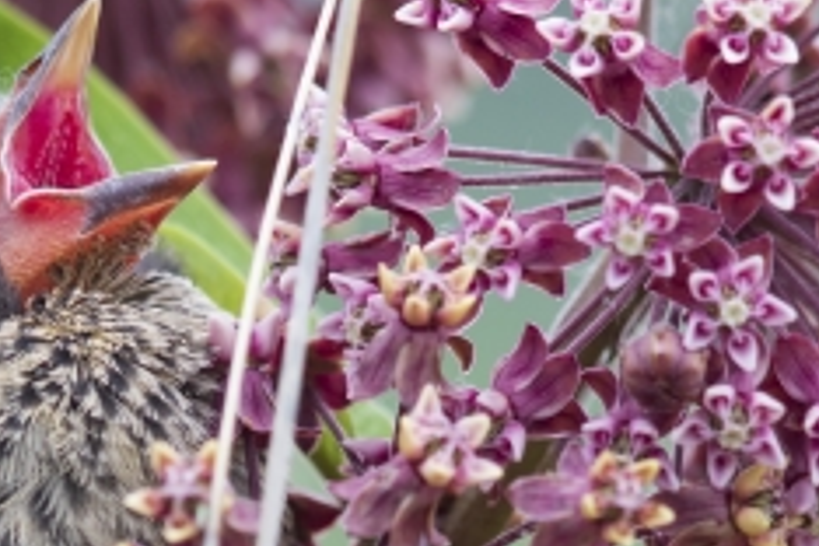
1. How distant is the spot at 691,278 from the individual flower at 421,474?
About 2.9 cm apart.
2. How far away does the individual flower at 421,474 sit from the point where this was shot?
Estimated at 31.1 cm.
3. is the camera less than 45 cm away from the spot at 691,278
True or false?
true
